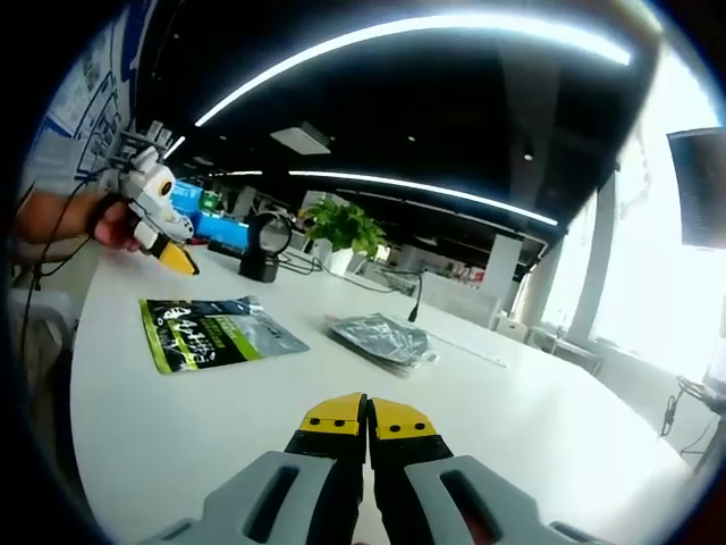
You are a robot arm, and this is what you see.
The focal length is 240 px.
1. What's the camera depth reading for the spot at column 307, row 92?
The spot at column 307, row 92 sits about 2.42 m away.
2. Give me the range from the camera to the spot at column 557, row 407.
The depth is 0.26 m.
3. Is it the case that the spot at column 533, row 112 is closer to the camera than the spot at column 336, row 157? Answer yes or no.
yes
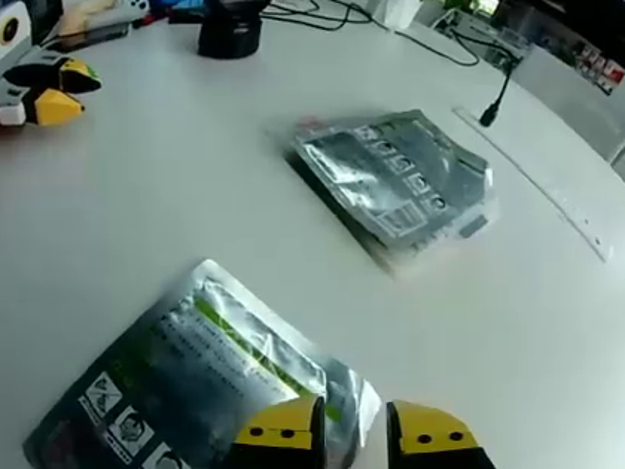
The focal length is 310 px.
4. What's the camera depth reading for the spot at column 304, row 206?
The spot at column 304, row 206 sits about 0.21 m away.
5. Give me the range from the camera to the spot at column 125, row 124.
The depth is 0.23 m.
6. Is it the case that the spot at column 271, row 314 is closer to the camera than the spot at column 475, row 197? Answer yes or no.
yes
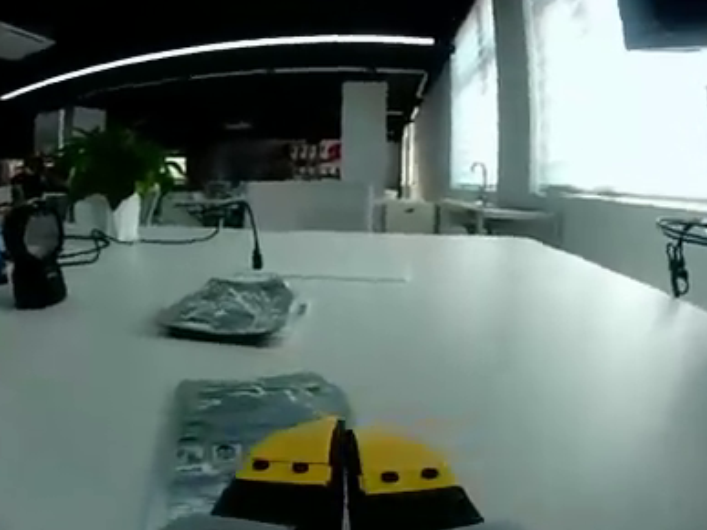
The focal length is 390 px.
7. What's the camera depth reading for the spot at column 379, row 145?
The spot at column 379, row 145 sits about 5.13 m away.
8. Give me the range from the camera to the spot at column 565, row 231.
The depth is 1.64 m.
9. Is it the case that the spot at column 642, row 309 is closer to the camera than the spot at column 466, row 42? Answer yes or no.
yes
